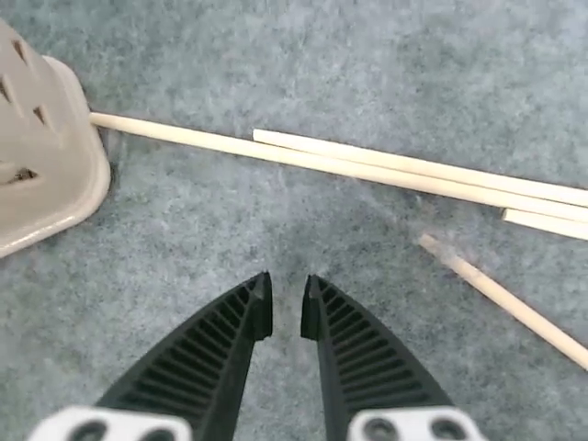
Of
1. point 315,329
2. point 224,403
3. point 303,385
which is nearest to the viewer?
point 224,403

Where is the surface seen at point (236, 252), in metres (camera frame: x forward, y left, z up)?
(0.155, 0.025, -0.012)

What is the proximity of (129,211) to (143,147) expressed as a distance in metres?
0.026

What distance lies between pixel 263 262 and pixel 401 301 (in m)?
0.052

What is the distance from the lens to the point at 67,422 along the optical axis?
7.0 centimetres

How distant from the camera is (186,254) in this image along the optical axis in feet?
0.510

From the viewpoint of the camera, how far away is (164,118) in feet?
0.536

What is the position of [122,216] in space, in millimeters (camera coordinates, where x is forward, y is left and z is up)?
(159, 69, 2)

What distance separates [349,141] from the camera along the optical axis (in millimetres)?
158

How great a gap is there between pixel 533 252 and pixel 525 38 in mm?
84

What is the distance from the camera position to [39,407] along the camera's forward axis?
148 mm

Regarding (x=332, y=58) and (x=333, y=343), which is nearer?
(x=333, y=343)

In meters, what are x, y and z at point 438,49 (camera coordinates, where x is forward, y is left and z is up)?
(0.163, -0.053, 0.067)

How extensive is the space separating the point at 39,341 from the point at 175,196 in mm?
72

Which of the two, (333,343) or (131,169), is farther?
(131,169)

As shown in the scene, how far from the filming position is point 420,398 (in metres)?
0.083

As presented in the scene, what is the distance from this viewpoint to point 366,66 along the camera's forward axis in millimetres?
163

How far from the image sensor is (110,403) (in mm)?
77

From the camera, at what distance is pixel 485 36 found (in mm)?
163

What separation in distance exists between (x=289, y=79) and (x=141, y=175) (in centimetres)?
6.9

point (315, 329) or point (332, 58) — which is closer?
point (315, 329)

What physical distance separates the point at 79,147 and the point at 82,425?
10.6 centimetres

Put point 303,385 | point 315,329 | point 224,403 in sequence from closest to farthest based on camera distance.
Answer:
point 224,403, point 315,329, point 303,385
